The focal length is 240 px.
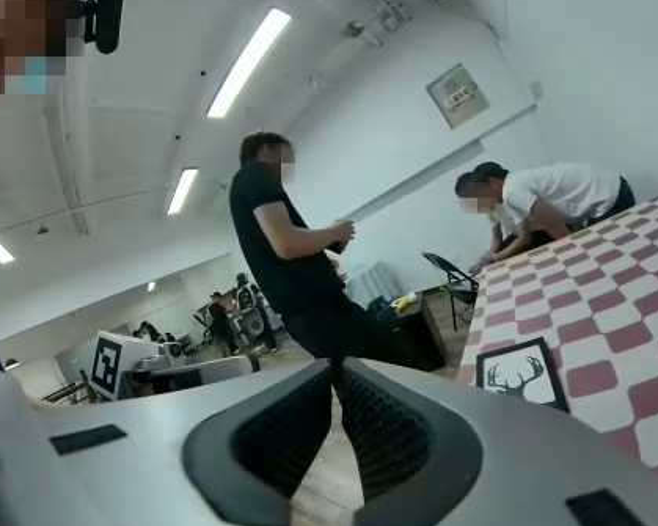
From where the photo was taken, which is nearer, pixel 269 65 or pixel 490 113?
pixel 490 113

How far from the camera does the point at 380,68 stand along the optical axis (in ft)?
7.154

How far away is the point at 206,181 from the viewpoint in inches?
154.00

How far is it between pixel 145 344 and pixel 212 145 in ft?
12.261

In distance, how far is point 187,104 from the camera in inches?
87.43

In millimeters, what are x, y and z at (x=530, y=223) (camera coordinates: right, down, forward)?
(1325, -237, 1259)

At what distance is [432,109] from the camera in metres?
2.070

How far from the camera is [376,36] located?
1.960 m

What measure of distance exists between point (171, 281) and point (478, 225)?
5.926 metres

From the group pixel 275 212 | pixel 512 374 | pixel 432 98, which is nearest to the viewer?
pixel 512 374

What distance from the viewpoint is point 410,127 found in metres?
2.296

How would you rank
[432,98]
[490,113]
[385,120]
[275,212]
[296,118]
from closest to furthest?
[275,212]
[490,113]
[432,98]
[385,120]
[296,118]

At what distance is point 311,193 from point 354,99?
1.473 meters

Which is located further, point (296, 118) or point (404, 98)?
point (296, 118)

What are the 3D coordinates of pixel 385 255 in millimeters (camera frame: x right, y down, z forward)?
(773, -103, 3189)

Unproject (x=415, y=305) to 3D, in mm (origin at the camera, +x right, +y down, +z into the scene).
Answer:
(640, 322, 1699)

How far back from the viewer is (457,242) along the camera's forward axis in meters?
2.528

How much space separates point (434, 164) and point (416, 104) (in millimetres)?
688

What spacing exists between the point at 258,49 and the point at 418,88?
5.479 feet

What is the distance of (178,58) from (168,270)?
3.720 m

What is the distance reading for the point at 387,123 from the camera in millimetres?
2422

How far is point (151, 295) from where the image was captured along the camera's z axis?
4.687 m

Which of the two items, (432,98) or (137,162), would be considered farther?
(137,162)
